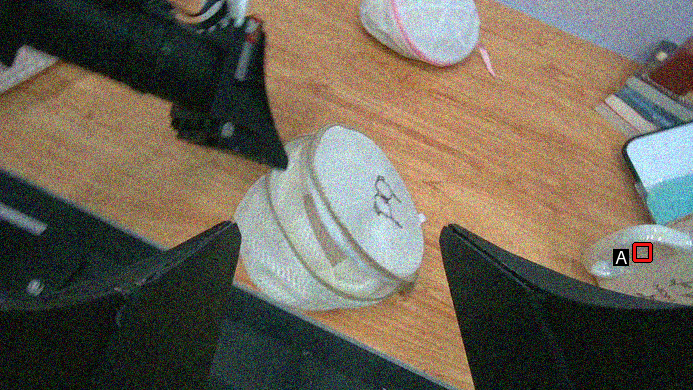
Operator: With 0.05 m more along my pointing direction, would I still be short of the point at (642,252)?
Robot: yep
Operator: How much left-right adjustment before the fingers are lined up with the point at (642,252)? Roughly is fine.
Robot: 0.28 m right
